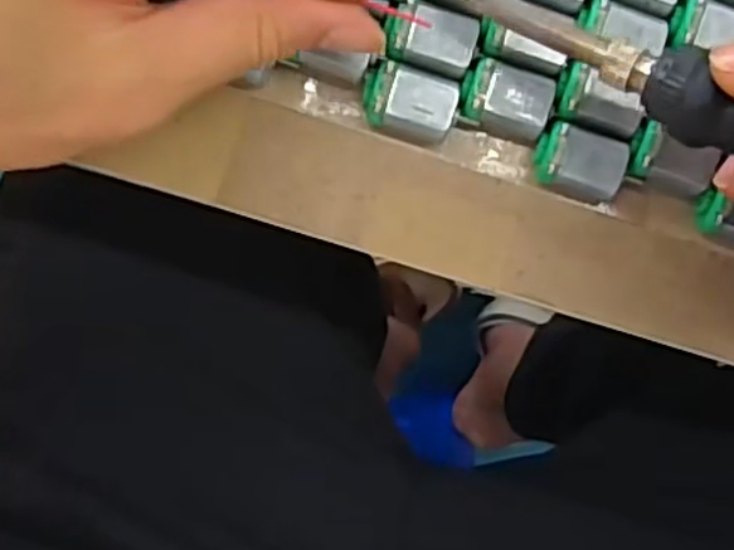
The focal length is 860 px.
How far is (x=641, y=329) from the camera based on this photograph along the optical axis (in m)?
0.269

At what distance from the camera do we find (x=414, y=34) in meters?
0.245

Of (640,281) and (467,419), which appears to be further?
(467,419)

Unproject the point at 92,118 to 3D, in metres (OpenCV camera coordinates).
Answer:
(-0.060, -0.035, 0.199)

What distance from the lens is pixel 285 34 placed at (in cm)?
21.3

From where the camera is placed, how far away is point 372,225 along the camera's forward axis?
10.46 inches

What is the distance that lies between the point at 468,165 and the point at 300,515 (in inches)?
8.20

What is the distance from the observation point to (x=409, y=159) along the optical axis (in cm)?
26.4

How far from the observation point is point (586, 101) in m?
0.249

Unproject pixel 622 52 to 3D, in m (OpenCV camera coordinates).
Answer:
(0.063, -0.055, 0.203)

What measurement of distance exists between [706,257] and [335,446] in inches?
8.41

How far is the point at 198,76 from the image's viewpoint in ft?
0.686

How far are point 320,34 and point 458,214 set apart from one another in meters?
0.076

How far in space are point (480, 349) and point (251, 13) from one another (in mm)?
794

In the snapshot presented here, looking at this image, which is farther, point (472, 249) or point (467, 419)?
point (467, 419)

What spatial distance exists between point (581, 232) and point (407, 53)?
7.8 cm

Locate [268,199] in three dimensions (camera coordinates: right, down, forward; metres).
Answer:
(-0.029, -0.023, 0.264)

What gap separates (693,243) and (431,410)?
0.659 metres

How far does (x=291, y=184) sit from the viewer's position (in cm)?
26.4

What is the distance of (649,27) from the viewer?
9.66 inches
